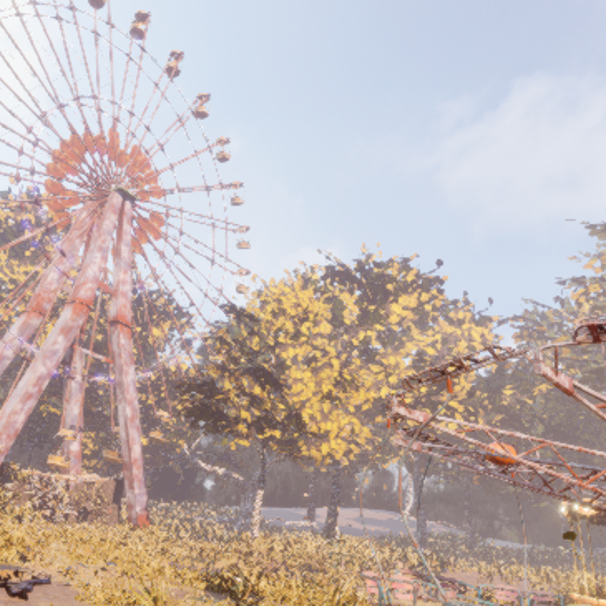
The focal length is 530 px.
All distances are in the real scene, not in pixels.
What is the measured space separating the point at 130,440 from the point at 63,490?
19.5 feet

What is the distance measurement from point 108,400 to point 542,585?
5112cm

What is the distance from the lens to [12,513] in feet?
98.1

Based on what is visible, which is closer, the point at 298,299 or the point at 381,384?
the point at 298,299

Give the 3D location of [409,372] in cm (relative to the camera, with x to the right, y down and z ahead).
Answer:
(991, 684, 5493)

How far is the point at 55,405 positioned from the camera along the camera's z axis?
220ft

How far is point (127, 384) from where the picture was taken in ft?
133

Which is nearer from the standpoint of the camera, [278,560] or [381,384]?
[278,560]

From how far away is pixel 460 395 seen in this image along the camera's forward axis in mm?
61457

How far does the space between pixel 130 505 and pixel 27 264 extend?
45.2m

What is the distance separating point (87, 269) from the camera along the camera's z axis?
129 ft

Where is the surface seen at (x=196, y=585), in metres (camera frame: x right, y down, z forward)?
(-3.62, 9.35, 17.56)

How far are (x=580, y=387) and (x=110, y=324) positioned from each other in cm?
4005

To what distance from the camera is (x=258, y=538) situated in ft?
118

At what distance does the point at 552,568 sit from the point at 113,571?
189 ft

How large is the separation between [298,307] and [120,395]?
15664 mm

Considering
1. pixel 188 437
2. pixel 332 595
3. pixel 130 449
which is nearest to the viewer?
pixel 332 595

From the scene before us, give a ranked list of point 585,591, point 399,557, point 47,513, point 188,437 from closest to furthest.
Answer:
point 585,591 < point 47,513 < point 399,557 < point 188,437

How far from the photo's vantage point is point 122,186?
43.8m

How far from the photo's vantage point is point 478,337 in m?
76.0

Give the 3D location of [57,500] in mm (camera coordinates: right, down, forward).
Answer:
(-16773, 13487, 34315)

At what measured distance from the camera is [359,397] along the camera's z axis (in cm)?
3974

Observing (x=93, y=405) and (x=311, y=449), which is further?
(x=93, y=405)
